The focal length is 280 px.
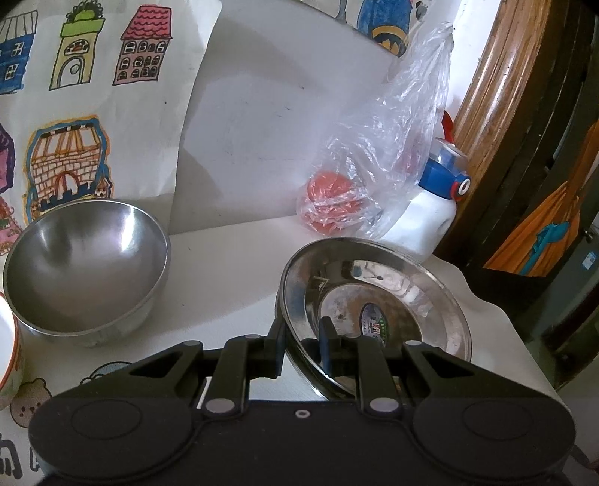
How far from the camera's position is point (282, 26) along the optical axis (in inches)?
7.17

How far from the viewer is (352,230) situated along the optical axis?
0.319 meters

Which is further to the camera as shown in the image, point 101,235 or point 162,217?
point 162,217

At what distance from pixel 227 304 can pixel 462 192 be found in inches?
11.17

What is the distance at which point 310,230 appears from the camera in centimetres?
33.4

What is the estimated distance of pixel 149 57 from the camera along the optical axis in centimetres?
14.1

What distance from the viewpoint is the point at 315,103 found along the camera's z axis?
0.873 feet

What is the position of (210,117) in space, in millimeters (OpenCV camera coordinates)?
(-79, -121, 212)

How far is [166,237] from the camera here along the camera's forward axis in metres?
0.175

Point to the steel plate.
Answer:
(393, 299)

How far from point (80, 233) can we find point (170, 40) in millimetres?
163

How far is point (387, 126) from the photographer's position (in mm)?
234

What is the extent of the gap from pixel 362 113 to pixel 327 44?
3.29 inches

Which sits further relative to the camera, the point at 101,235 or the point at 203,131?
the point at 203,131

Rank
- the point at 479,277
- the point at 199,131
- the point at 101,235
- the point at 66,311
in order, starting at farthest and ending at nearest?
the point at 479,277, the point at 199,131, the point at 101,235, the point at 66,311

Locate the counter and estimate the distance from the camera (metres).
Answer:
(232, 284), 0.235 metres

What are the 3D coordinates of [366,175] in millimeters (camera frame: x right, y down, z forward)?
(66, -83, 272)

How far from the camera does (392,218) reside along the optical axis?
1.014 ft

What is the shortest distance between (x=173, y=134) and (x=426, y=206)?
269 mm
